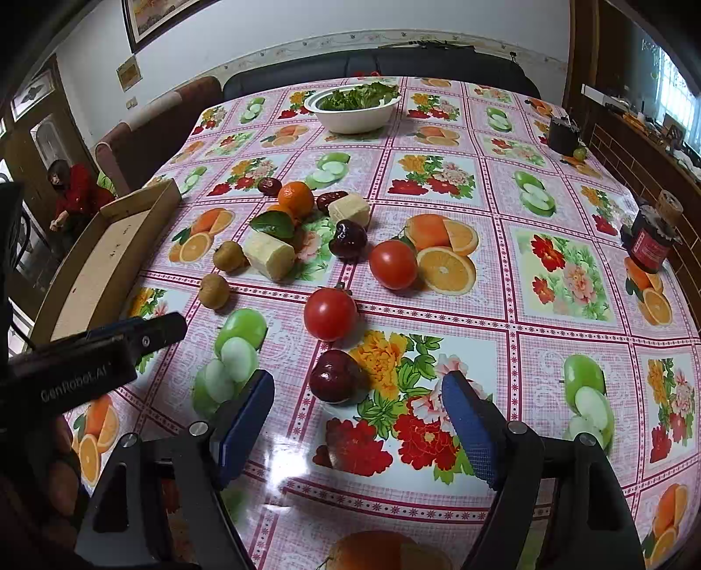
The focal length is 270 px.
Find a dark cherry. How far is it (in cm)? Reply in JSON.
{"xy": [349, 242], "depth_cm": 19.9}
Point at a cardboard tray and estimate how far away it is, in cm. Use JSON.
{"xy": [132, 218], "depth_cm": 31.4}
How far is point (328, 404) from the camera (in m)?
0.150
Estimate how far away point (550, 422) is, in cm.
12.3
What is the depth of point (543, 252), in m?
0.199
